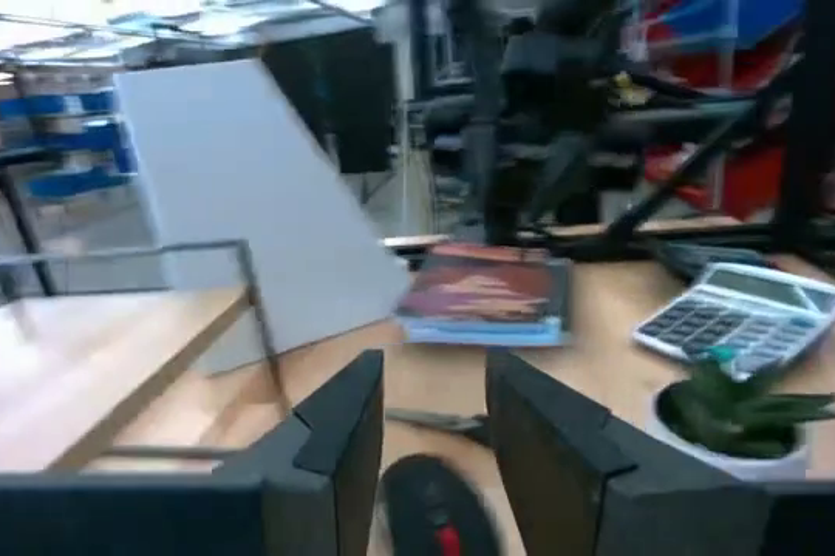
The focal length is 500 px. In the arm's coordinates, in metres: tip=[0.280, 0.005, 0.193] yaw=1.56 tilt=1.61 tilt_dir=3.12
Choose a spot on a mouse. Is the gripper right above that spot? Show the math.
Mouse: pixel (422, 502)
Where the gripper would land: below the picture
Error right in the picture ≈ -0.006 m
Error up in the picture ≈ 0.138 m
Picture right, in the arm's axes = (cos(yaw), sin(yaw)) = (cos(1.56), sin(1.56)) = (0.011, 1.000)
Picture up, in the arm's axes = (-sin(yaw), cos(yaw)) = (-1.000, 0.011)
Move = error right × picture right + error up × picture up = -0.006 × (0.011, 1.000) + 0.138 × (-1.000, 0.011) = (-0.138, -0.004) m
Goal = tip + move = (0.280, 0.005) + (-0.138, -0.004) = (0.142, 0.001) m
Length of the move = √((-0.138)² + (-0.004)²) = 0.138 m
Lined up (within 0.02 m)? 0.138 ≥ 0.02, so no
